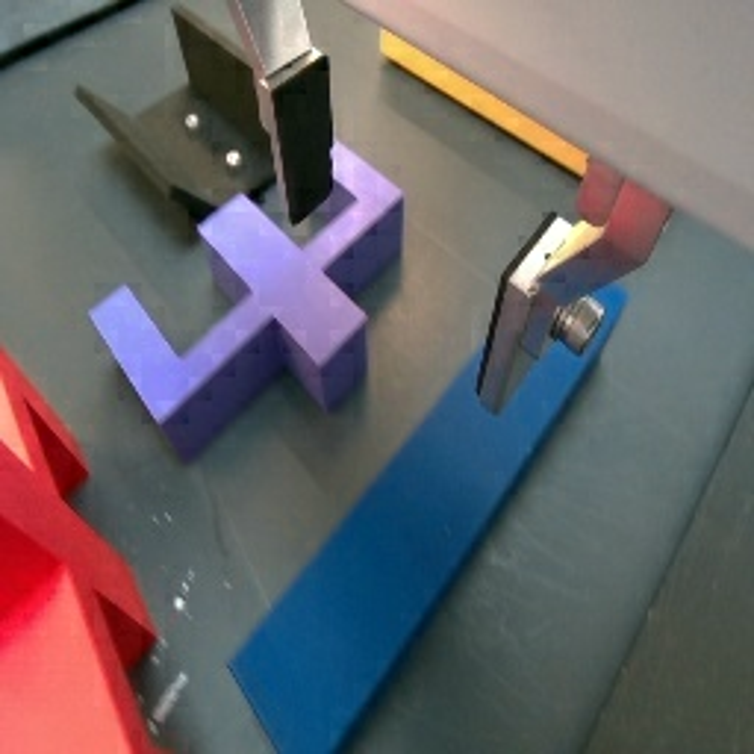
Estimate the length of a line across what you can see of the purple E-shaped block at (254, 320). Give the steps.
True size ≈ 15.2 cm
Opposite edges: (140, 393), (401, 227)
Size in the image = √((401 − 140)² + (393 − 227)²) = 309 px
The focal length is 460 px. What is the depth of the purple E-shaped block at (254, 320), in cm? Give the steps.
Distance from the camera = focal length × true size / size in the image = 460 × 15.2 / 309 = 22.6 cm
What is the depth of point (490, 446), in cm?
17.7
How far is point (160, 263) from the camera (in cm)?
27.8
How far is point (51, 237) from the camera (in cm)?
29.2
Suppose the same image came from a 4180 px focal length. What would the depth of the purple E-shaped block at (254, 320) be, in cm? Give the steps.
Distance from the camera = focal length × true size / size in the image = 4180 × 15.2 / 309 = 205.6 cm
